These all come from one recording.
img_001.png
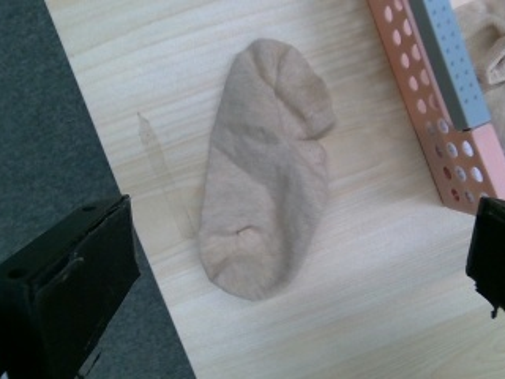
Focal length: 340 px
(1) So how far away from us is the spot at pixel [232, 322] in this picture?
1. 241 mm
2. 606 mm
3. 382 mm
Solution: 1
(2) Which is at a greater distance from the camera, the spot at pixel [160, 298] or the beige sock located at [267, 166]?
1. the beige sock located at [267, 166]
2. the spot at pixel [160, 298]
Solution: 2
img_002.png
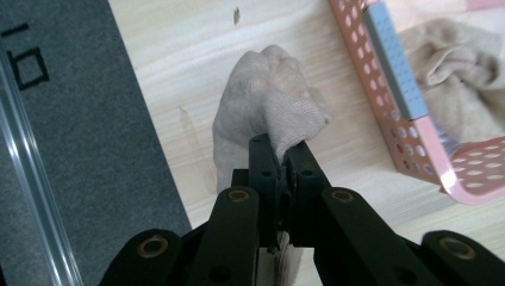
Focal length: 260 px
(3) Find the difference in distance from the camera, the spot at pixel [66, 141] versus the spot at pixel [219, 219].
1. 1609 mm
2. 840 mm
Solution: 2
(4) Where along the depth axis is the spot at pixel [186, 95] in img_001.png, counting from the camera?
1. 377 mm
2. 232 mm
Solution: 2
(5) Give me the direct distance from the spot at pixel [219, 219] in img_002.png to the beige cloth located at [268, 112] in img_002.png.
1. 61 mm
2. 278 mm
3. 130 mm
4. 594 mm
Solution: 1
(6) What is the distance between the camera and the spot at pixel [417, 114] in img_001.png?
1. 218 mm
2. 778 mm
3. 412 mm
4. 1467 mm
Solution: 1
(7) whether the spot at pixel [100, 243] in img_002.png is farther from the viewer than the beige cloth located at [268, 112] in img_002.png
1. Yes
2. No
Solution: 1
